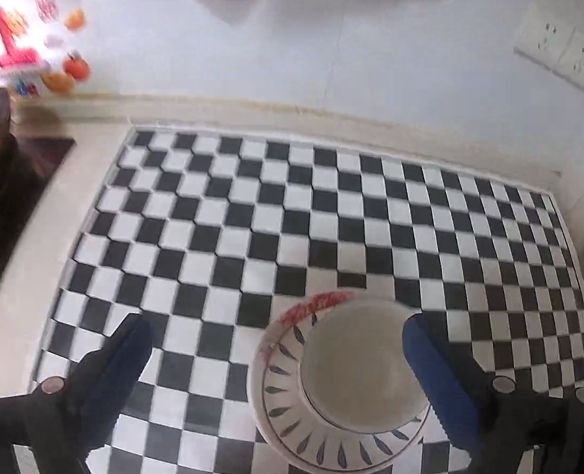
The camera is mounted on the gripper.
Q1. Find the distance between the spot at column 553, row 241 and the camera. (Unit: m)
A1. 0.499 m

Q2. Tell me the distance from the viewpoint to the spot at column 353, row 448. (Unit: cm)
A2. 29.6 cm

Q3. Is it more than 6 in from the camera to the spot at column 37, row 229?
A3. yes

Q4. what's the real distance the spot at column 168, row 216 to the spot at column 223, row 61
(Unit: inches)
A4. 10.7 in

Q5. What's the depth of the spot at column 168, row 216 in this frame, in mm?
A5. 429 mm

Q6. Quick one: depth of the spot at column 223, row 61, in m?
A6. 0.481 m

